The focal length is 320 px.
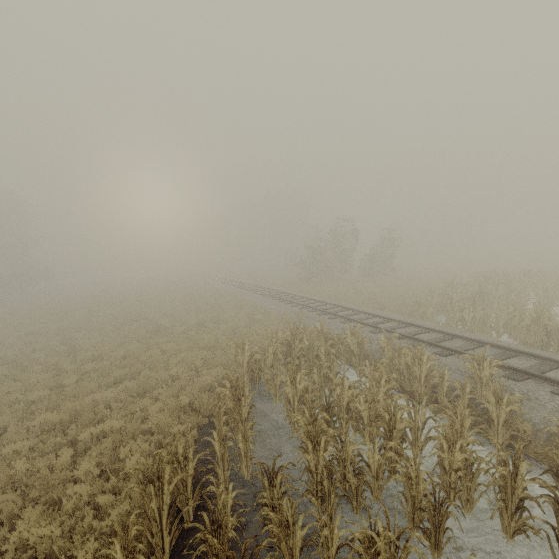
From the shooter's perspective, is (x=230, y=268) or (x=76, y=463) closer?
(x=76, y=463)

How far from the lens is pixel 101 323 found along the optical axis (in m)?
21.8

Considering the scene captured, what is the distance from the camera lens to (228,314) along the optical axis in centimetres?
2271

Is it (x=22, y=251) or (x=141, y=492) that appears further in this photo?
(x=22, y=251)

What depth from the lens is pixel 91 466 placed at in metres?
7.00

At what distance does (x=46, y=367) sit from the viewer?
47.8 ft

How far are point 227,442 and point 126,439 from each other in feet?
10.2

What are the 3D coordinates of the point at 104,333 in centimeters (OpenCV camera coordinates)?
(-1142, 357, 2041)

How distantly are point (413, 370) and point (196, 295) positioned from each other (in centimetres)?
2795

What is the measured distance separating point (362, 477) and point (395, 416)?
1.46 metres

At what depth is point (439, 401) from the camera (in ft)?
29.7

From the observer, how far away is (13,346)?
60.0 feet

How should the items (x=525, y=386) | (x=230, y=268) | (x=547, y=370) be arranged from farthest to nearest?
(x=230, y=268) → (x=547, y=370) → (x=525, y=386)

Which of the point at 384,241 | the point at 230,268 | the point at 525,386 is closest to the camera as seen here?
the point at 525,386

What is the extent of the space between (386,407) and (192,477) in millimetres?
4261

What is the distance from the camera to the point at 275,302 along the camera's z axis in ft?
82.1

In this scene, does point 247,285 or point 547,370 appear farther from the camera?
point 247,285

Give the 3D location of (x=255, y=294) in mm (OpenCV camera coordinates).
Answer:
(-2279, 1494, 29900)

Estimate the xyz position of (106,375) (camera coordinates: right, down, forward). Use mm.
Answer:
(-7481, 4178, 13444)

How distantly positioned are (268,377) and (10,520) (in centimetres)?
668
